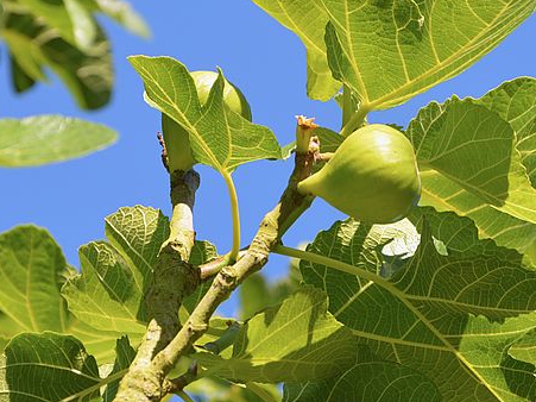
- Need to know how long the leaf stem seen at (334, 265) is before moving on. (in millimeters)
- 58 mm
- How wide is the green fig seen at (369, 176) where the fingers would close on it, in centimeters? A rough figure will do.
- 4 cm
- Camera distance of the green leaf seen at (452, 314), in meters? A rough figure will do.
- 0.70 m
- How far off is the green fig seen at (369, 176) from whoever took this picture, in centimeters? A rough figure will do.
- 65 cm
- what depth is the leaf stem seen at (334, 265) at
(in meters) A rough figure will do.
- 0.70 m
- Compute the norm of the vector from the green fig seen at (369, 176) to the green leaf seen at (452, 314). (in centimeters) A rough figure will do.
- 8 cm
